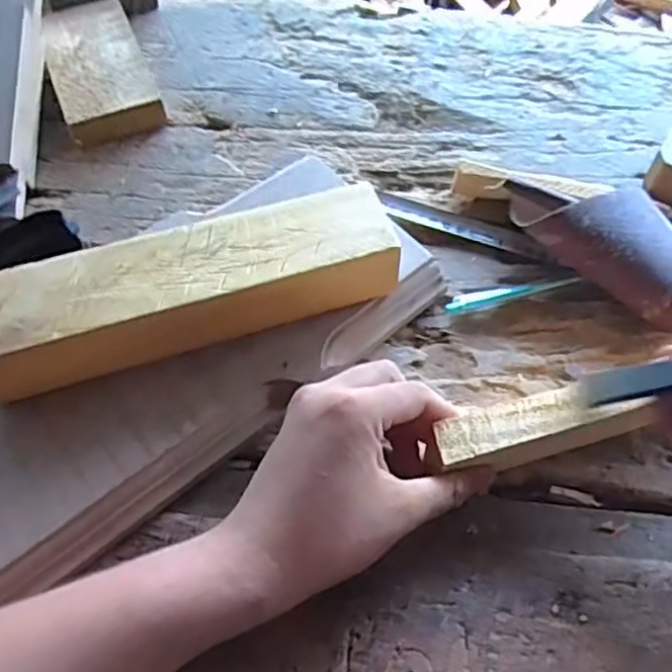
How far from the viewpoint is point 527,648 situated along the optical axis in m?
0.303

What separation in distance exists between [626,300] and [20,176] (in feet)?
1.321

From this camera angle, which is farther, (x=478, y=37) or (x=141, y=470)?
(x=478, y=37)

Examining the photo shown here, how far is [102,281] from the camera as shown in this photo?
13.65 inches

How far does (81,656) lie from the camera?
0.826 ft

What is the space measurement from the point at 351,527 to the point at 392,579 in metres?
0.064

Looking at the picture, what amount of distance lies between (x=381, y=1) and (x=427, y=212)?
3.234 ft

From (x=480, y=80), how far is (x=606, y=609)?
0.408 metres

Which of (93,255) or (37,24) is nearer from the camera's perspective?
(93,255)

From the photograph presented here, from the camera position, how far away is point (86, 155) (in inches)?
19.23

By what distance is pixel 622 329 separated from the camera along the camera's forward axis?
0.402m

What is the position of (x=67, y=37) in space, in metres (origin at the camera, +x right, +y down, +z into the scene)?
(-0.199, -0.223, 0.519)

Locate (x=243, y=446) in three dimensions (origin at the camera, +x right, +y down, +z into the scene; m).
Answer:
(-0.050, 0.061, 0.362)

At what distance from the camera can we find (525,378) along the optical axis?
38.5cm

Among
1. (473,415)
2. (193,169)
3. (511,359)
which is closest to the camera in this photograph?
(473,415)

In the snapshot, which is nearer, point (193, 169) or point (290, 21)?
point (193, 169)

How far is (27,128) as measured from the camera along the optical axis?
0.474m

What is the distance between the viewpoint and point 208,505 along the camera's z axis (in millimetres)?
362

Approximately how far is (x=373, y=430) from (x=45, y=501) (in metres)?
0.169

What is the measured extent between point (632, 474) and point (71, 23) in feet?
1.685

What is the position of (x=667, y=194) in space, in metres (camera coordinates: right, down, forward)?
(0.236, -0.101, 0.453)

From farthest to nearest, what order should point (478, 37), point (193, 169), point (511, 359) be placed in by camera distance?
point (478, 37) > point (193, 169) > point (511, 359)

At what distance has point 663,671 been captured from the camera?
0.293 m
